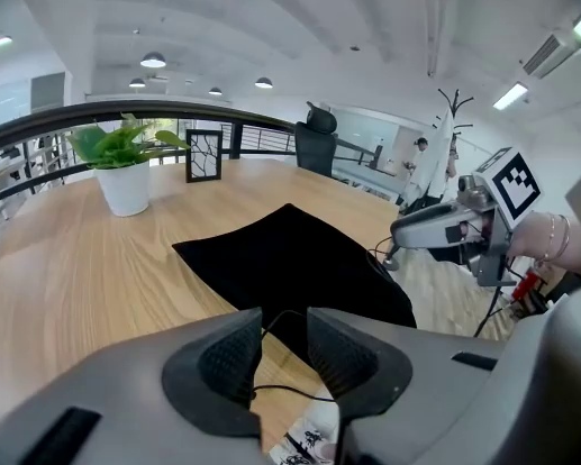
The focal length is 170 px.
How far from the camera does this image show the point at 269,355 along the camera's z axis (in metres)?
0.136

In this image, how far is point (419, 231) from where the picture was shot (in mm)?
177

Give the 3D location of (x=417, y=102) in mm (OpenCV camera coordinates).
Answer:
(3294, -3303, 3111)

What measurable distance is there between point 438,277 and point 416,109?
14.115 feet

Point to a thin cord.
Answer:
(277,386)

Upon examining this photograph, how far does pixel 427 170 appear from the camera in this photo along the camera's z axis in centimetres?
104.4

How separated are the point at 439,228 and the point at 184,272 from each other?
30.8 cm

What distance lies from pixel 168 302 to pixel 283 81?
21.658 ft

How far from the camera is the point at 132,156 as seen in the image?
0.210 metres

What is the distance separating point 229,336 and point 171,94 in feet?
23.233

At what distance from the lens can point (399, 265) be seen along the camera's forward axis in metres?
1.716

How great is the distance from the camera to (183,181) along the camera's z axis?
0.441 m

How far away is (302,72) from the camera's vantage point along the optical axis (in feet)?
13.266

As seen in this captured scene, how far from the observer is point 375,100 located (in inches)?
144.43

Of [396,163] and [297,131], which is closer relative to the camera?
[297,131]

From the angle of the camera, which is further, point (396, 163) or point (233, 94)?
point (233, 94)

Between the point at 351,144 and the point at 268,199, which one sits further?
the point at 351,144

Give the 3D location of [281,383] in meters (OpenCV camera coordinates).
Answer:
(-0.007, 0.129, 0.117)
